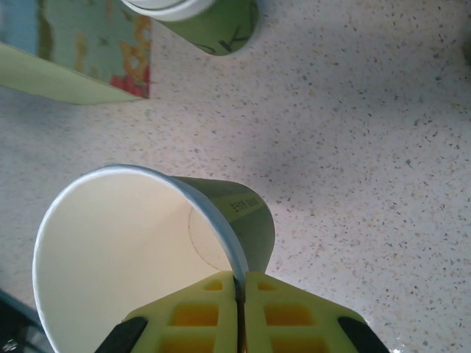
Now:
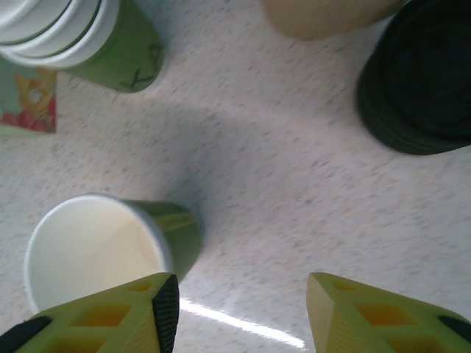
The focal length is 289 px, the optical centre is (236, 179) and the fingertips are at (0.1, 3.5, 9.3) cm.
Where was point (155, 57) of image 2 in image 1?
[252, 16]
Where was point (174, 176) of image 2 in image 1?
[263, 137]
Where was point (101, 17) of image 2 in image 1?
out of view
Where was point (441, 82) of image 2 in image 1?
out of view
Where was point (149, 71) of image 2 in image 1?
[246, 30]
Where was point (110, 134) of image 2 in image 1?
[200, 98]
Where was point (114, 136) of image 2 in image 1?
[204, 100]
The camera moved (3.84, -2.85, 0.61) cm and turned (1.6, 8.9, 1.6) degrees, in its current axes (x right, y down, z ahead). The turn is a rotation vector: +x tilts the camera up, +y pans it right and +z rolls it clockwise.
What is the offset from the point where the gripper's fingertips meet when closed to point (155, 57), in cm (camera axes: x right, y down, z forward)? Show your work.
Same point in image 1: (252, 16)
Lens distortion: small
Without the rotation = (252, 16) rotated by (-1.6, -8.9, -1.6) degrees = (203, 26)
Shift in x = 203 - 155 = 48 px
Pixels from centre = 203 - 236 = -33 px
Depth = (focal length * move right - pixels from centre * move ahead) / shift = (289 * 3.84 - (-33) * 0.61) / 48 = (1109.76 - (-20.13)) / 48 = 1129.89 / 48 = 23.5 cm
Right of the camera = (x - centre x) * depth / focal length = (155 - 236) * 23.5 / 289 = -6.6 cm
Down from the camera = (y - centre y) * depth / focal length = (57 - 179) * 23.5 / 289 = -9.9 cm
Offset = (right, down, depth) - fingertips = (-6.6, -9.9, 23.5) - (0.1, 3.5, 9.3) = (-6.7, -13.4, 14.2) cm
Between the fingers? no
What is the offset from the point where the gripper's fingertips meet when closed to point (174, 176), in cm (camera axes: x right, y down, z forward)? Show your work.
Same point in image 1: (263, 137)
Lens distortion: small
Without the rotation = (263, 137) rotated by (-1.6, -8.9, -1.6) degrees = (217, 145)
Shift in x = 217 - 174 = 43 px
Pixels from centre = 217 - 236 = -19 px
Depth = (focal length * move right - pixels from centre * move ahead) / shift = (289 * 3.84 - (-19) * 0.61) / 43 = (1109.76 - (-11.59)) / 43 = 1121.35 / 43 = 26.1 cm
Right of the camera = (x - centre x) * depth / focal length = (174 - 236) * 26.1 / 289 = -5.6 cm
Down from the camera = (y - centre y) * depth / focal length = (176 - 179) * 26.1 / 289 = -0.3 cm
Offset = (right, down, depth) - fingertips = (-5.6, -0.3, 26.1) - (0.1, 3.5, 9.3) = (-5.7, -3.8, 16.8) cm
Between the fingers? no
